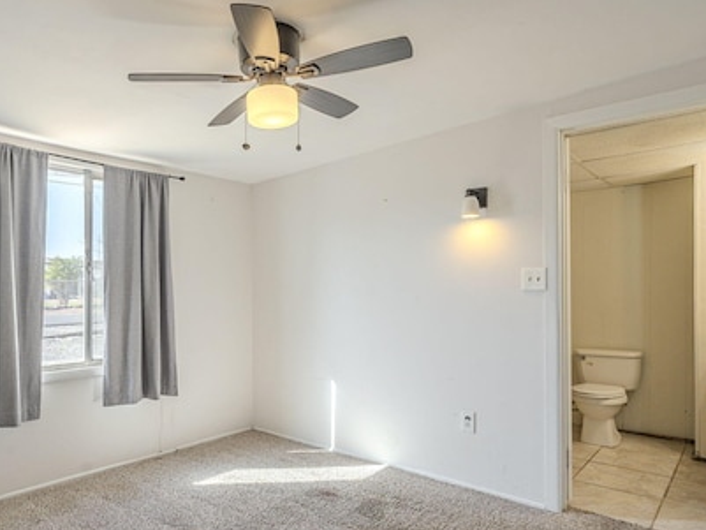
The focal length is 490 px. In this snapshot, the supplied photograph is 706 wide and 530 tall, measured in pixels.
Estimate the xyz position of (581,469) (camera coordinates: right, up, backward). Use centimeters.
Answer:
(155, -143, -370)

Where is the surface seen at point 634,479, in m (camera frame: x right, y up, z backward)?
(1.80, -1.41, -3.54)

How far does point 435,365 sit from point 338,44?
84.1 inches

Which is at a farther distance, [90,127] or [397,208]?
[397,208]

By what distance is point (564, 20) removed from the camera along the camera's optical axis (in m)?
2.11

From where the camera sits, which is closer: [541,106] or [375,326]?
[541,106]

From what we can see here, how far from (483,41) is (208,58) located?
118 centimetres

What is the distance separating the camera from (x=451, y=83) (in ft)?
8.65

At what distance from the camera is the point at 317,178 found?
13.3ft

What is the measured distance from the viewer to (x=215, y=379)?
4130 millimetres

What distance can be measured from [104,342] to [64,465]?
0.87 m

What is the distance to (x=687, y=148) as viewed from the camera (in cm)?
386

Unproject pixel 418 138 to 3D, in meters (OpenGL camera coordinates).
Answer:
(0.41, 0.86, -3.50)

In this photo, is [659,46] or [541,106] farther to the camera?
[541,106]

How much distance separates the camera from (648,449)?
167 inches

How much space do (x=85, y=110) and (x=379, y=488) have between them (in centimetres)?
288

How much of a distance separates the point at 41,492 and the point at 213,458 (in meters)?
1.19

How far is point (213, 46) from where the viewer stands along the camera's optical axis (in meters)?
2.04

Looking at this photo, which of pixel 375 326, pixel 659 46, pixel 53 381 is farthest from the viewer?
pixel 375 326

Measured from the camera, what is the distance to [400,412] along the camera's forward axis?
357cm

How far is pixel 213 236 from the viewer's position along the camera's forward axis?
4182mm

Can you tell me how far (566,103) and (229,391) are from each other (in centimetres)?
329

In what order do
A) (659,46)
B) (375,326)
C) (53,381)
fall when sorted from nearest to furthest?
(659,46)
(53,381)
(375,326)
